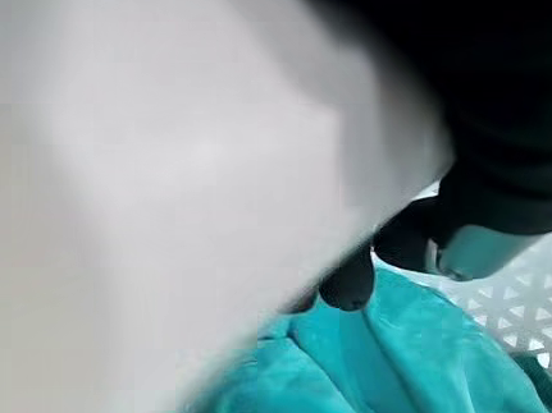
What is the depth value of the surface at <521, 386>? Roughly is fine. Use a full sentence.
In this image, the depth of the surface at <521, 386> is roughly 14 cm.
What is the depth value of the surface at <430, 329>? Roughly is fine. Use a full sentence.
In this image, the depth of the surface at <430, 329> is roughly 15 cm.
What is the depth value of the surface at <126, 384>? Roughly is fine. Use a full sentence.
In this image, the depth of the surface at <126, 384> is roughly 4 cm.
What is the depth value of the surface at <482, 357>? Roughly is fine. Use a full sentence.
In this image, the depth of the surface at <482, 357> is roughly 15 cm.
What is the depth value of the surface at <483, 365>? Roughly is fine. Use a full sentence.
In this image, the depth of the surface at <483, 365> is roughly 15 cm.
What is the depth value of the surface at <365, 110>? Roughly is fine. Use a full sentence.
In this image, the depth of the surface at <365, 110> is roughly 6 cm.
How far is it from the surface at <482, 357> over to the surface at <126, 384>? Roughly is fine. Use a full sentence.
Measured in 3D, the distance from the surface at <482, 357> to the surface at <126, 384> is 15 cm.
